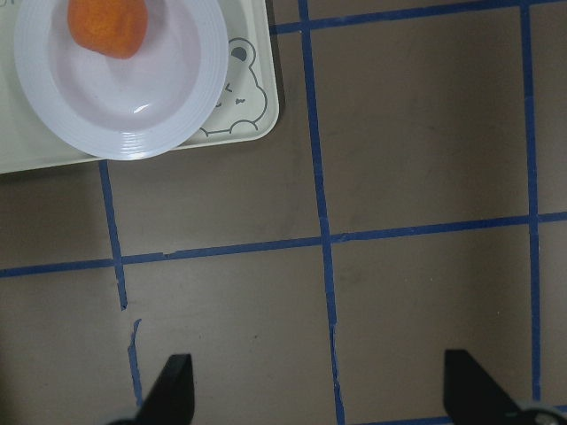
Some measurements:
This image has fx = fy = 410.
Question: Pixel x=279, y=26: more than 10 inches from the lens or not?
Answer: Yep

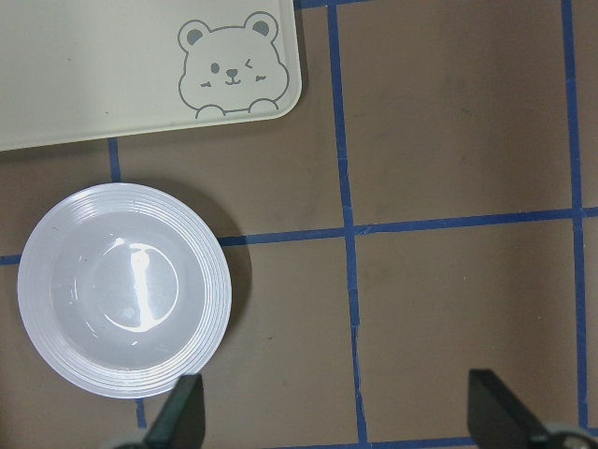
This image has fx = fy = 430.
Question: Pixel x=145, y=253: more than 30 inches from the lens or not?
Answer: Nope

